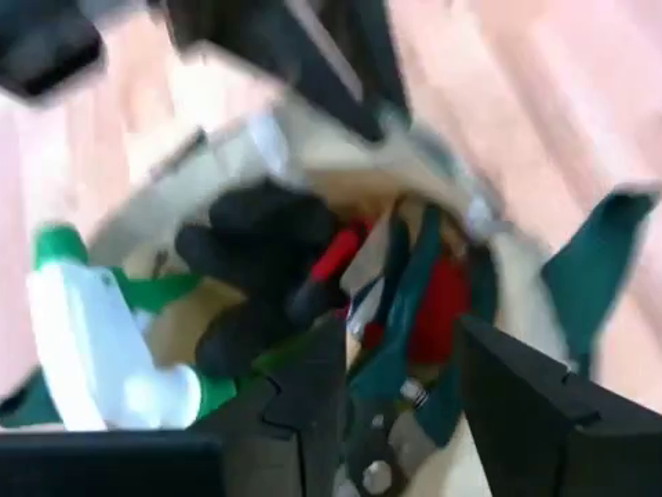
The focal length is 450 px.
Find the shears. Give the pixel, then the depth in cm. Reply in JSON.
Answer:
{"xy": [384, 413], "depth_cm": 18.1}

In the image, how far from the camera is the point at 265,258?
0.176 metres

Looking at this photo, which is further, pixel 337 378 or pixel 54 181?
pixel 54 181

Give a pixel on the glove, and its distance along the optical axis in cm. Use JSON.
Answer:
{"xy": [254, 269], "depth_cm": 17.3}

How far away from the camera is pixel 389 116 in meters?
0.154

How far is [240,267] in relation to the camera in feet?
0.559

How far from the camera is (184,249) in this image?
16.8 centimetres

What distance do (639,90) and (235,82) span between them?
27.9 cm

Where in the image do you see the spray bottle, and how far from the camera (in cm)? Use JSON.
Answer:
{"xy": [95, 344], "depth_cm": 13.1}

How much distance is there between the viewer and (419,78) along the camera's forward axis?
1.014 ft

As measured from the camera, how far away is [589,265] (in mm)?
123

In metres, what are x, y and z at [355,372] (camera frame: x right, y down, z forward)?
(0.010, 0.050, 0.179)

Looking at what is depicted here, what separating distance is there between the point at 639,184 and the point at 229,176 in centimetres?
23.4

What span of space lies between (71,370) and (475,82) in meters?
0.283

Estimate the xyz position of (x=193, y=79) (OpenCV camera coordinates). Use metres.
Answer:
(-0.108, -0.133, 0.358)

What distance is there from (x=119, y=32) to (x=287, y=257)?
327 mm

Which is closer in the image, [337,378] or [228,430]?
[228,430]

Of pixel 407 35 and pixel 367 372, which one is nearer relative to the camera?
pixel 367 372

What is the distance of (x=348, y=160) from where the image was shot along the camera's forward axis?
0.542 ft

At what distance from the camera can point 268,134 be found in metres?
0.172
